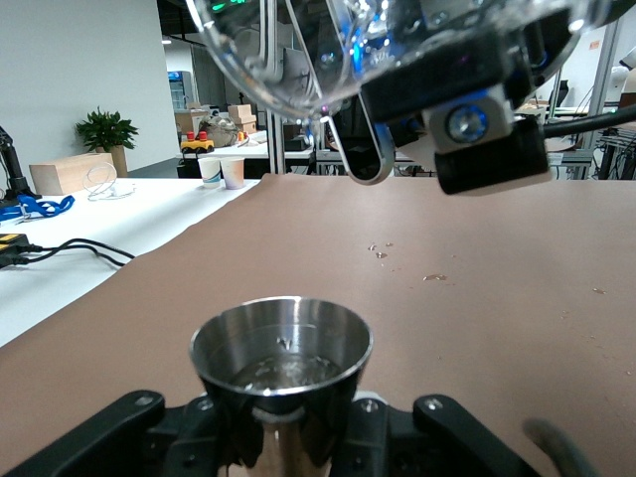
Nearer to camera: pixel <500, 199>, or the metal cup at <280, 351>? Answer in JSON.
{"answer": "metal cup at <280, 351>"}
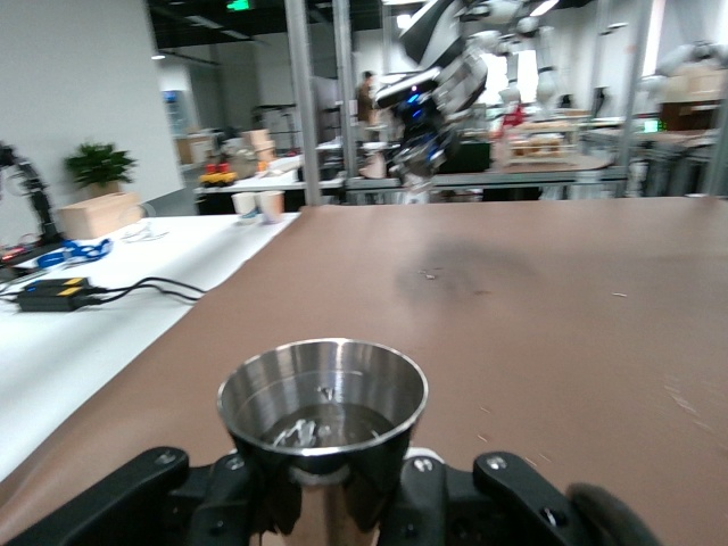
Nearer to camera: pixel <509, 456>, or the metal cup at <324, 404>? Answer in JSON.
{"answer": "pixel <509, 456>"}
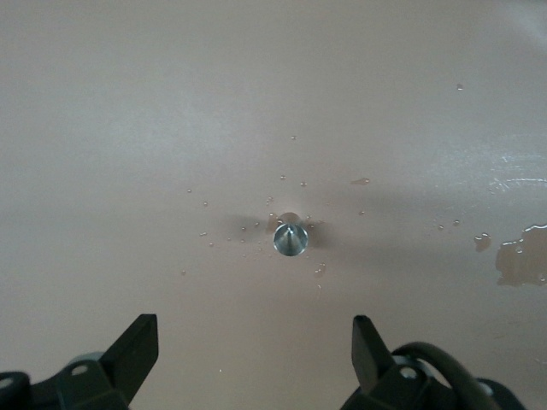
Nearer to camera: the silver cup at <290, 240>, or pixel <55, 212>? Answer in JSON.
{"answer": "silver cup at <290, 240>"}
